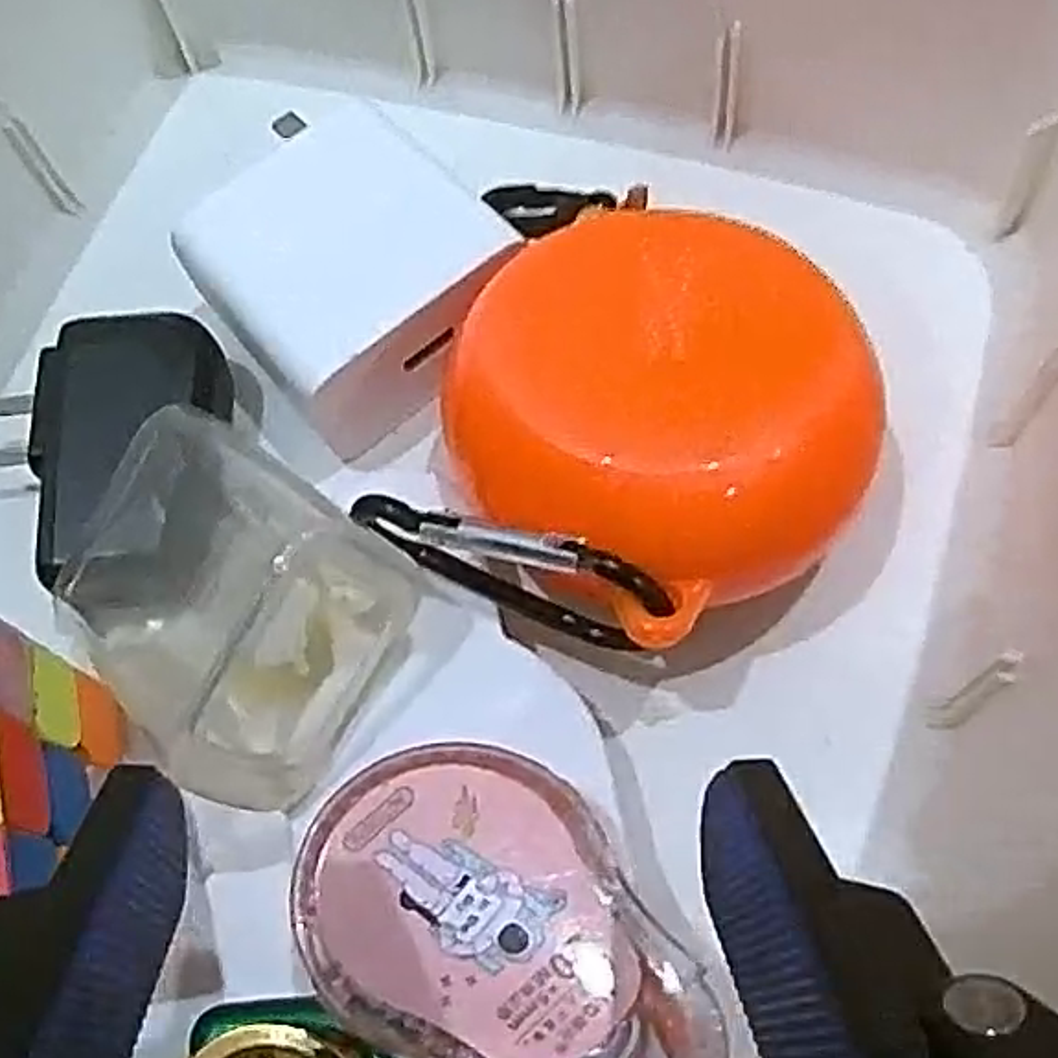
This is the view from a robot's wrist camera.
In the wrist camera image, does the orange round case seen at [661, 385] need to be moved right or left to be at the black plug adapter?
Left.

Is the orange round case seen at [661, 385] less broad than 100 millimeters?
Yep.

Which way across the photo must the orange round case seen at [661, 385] be dragged so that it reaches the white charger block seen at [343, 253]? Answer right or left.
Left.

